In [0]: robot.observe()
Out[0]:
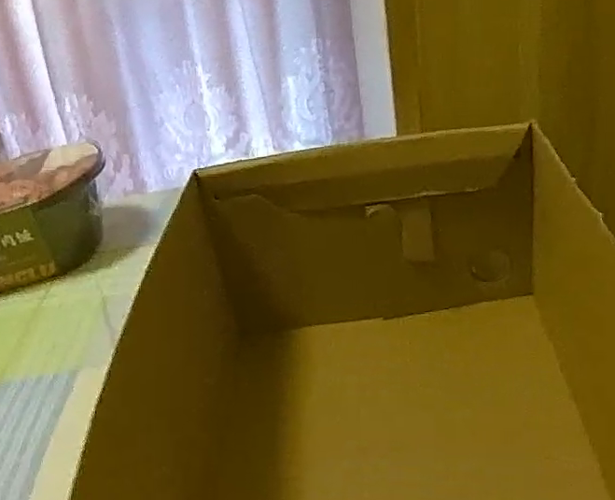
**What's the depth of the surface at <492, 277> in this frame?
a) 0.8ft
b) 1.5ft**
b

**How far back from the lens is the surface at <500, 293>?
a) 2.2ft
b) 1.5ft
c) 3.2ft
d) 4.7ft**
b

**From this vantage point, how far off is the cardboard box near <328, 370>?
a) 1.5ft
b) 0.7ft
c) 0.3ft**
a

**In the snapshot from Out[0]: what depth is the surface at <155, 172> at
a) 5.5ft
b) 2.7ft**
a

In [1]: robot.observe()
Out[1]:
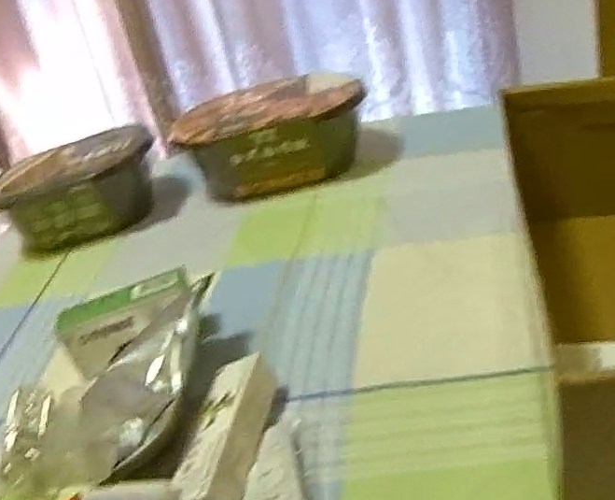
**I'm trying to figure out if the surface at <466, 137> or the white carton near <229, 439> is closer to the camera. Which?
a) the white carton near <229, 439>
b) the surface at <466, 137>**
a

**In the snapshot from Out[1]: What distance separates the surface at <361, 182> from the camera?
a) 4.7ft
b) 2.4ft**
b

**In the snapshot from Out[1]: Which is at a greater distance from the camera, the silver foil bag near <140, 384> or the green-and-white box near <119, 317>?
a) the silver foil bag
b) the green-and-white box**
b

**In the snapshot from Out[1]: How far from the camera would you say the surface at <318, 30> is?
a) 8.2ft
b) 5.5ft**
b

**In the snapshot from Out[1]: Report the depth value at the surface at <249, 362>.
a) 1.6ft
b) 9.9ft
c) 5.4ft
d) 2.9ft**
a

